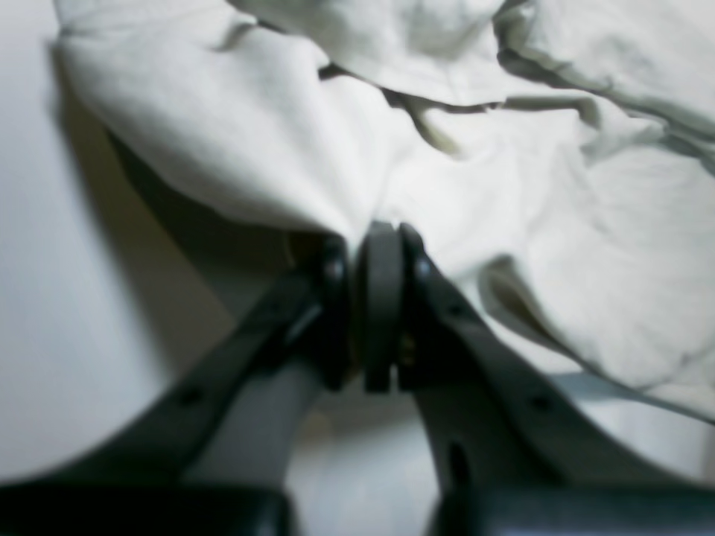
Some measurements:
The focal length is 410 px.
how far is it the spot at [682, 495] to the spot at [254, 291]
(Unit: millimeters) Roughly is fine. 156 mm.
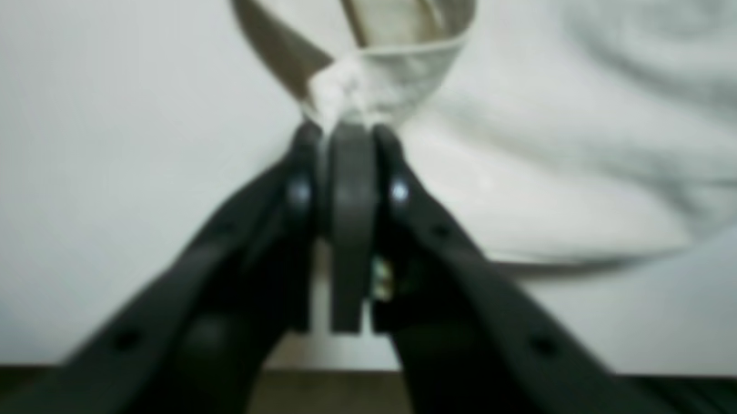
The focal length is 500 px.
how far is it the spot at [3, 358] to the spot at [214, 392]
(Unit: millimeters) Roughly is fine. 131 mm.
